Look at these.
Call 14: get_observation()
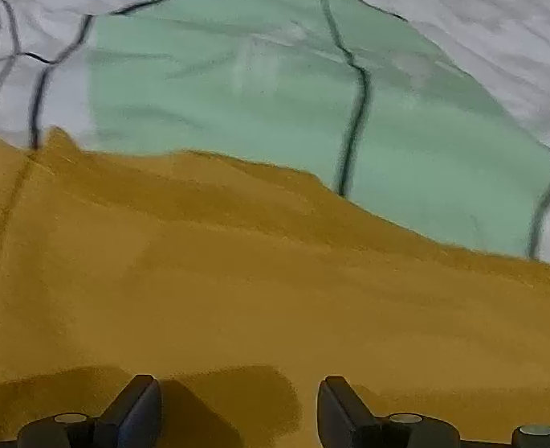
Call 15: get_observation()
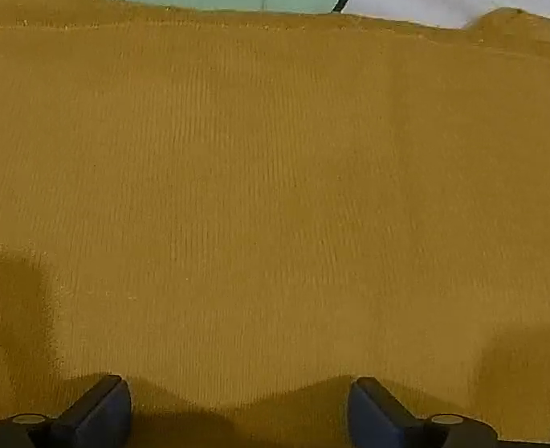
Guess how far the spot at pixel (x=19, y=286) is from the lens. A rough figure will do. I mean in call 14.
About 160 mm.
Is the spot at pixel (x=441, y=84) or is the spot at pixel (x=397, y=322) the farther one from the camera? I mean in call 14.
The spot at pixel (x=441, y=84) is farther.
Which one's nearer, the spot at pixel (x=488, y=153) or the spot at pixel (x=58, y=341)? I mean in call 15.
The spot at pixel (x=58, y=341) is closer.
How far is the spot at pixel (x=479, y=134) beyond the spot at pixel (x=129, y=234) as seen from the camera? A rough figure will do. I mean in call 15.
36 mm more distance.
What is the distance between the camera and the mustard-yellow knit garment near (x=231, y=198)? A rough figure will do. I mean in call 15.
It's 173 mm away.
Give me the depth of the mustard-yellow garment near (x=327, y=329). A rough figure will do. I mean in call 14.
Estimated at 189 mm.
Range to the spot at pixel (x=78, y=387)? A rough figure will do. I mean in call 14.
Estimated at 151 mm.
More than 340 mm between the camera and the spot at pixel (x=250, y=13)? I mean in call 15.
No.
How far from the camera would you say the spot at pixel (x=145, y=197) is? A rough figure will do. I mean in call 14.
It's 198 mm away.
